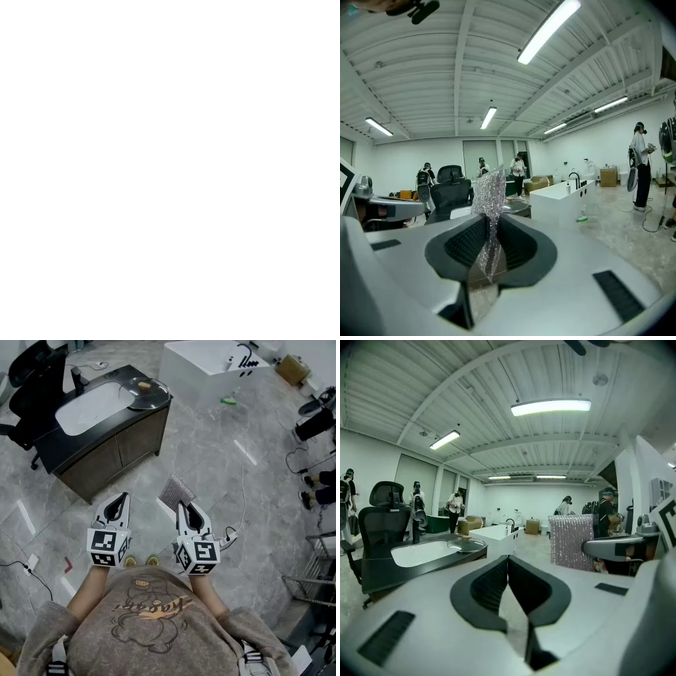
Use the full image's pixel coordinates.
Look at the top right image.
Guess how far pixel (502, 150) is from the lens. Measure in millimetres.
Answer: Around 4776 millimetres.
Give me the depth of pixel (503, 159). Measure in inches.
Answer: Around 187.5 inches.
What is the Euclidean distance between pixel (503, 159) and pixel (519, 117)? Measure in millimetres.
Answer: Around 2211 millimetres.
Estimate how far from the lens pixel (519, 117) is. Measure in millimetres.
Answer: Around 3057 millimetres.
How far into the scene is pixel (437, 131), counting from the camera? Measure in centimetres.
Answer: Around 319.4 centimetres.
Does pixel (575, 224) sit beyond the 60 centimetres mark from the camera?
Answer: Yes.
